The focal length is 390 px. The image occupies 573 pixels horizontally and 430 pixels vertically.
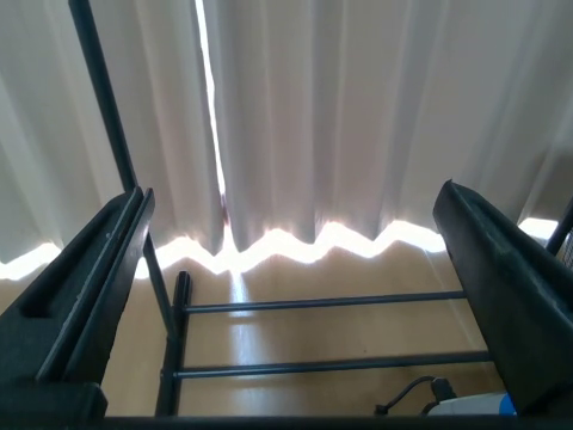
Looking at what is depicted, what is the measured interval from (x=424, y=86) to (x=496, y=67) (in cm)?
13.7

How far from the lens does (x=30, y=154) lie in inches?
33.16

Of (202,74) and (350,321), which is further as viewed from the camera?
(350,321)

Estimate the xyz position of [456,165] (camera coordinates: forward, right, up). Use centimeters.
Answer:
(95.0, 40.3, 11.9)

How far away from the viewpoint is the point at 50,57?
28.55 inches

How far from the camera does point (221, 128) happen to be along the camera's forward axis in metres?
0.828

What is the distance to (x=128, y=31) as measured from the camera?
0.721 m

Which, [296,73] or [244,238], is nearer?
[296,73]

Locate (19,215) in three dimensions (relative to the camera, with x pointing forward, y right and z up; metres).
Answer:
(0.971, -0.702, -0.001)

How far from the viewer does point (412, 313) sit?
0.935 m

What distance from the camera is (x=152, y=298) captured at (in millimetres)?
960

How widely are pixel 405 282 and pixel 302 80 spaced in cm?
56.2

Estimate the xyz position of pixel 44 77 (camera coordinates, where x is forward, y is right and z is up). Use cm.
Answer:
(74.6, -48.7, 27.8)

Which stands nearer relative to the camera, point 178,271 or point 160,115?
point 160,115

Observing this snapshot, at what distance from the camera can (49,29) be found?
2.271ft

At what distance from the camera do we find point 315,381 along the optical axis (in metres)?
0.807

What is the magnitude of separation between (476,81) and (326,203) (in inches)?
16.77

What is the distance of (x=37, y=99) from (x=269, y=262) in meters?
0.661

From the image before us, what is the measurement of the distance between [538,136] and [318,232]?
564mm

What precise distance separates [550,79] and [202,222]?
2.786 feet

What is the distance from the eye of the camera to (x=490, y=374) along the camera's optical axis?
0.821 m
